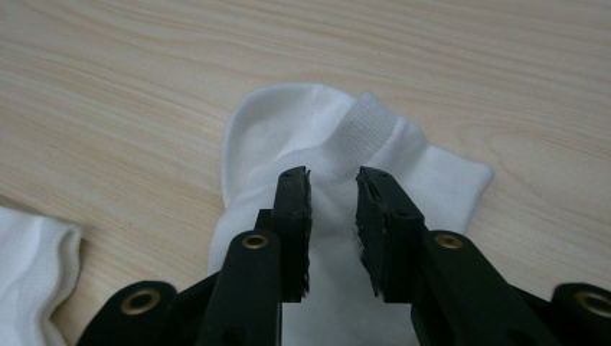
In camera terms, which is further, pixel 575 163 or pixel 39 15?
pixel 39 15

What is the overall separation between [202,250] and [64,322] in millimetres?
57

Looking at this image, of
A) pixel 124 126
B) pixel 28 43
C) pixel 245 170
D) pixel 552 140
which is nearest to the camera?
pixel 245 170

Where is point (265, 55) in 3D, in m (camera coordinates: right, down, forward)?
(-0.021, -0.063, 0.167)

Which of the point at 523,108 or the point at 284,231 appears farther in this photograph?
the point at 523,108

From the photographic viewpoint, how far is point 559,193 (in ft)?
0.406

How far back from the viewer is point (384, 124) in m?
0.097

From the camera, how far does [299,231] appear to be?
72mm

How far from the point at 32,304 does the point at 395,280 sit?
132 millimetres

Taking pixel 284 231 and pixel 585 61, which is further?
pixel 585 61

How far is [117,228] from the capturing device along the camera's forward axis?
132mm

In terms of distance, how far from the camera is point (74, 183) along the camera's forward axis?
14.3 cm

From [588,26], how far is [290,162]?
0.175m

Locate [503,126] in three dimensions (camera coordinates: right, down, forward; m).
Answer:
(0.088, -0.021, 0.139)

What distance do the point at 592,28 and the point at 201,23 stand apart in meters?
0.209

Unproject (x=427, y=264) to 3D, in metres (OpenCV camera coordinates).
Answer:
(0.025, 0.019, 0.064)

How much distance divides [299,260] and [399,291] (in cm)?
2.5

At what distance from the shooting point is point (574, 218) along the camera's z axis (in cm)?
11.9

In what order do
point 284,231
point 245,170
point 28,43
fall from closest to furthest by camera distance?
point 284,231 < point 245,170 < point 28,43

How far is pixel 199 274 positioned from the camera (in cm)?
11.8

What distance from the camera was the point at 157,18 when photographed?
187 millimetres

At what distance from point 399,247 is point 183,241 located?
0.300 ft

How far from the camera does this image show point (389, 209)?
0.072 meters
